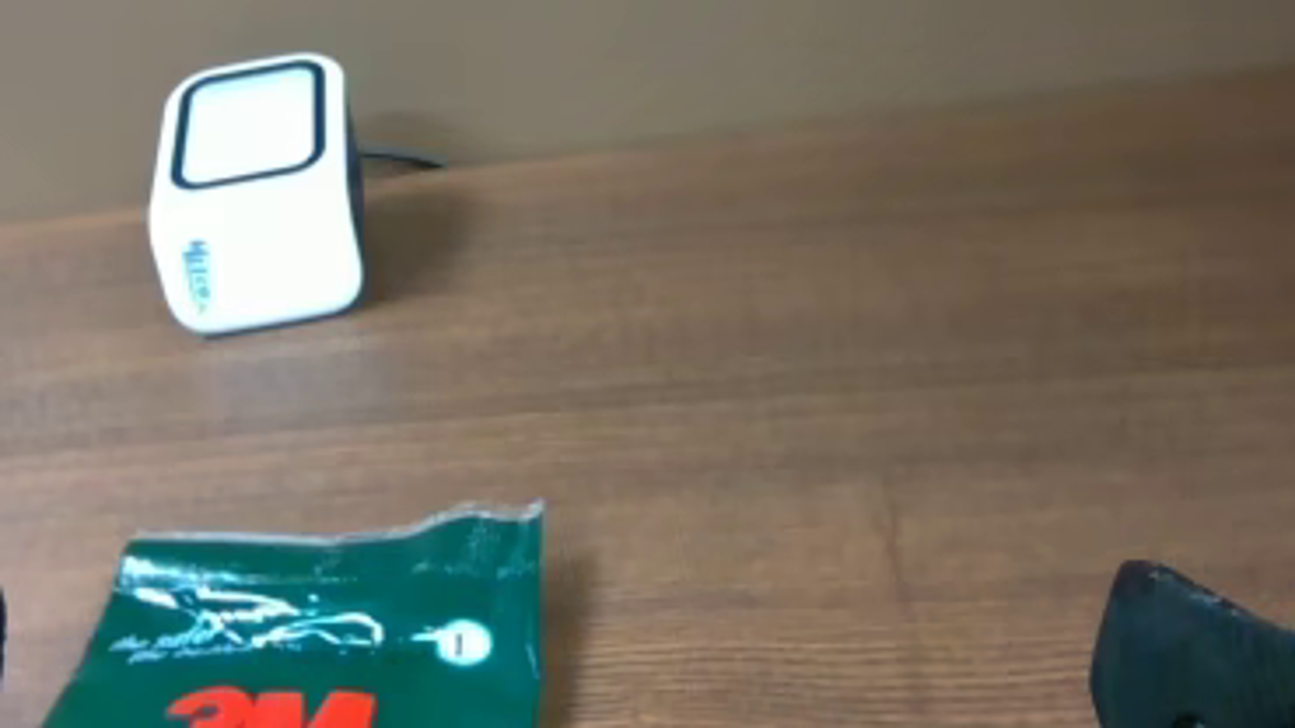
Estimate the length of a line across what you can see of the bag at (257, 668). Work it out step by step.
Actual size ≈ 13.2 cm
Edges: (78, 668), (537, 668)
Size in pixels = 537 − 78 = 459 px
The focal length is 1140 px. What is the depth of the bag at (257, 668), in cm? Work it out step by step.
Depth = focal length × actual size ÷ size in pixels = 1140 × 13.2 ÷ 459 = 32.8 cm
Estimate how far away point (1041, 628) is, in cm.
30.6
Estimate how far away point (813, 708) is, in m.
0.295
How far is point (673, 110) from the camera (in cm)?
62.8
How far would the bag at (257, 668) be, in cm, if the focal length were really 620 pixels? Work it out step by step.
Depth = focal length × actual size ÷ size in pixels = 620 × 13.2 ÷ 459 = 17.8 cm
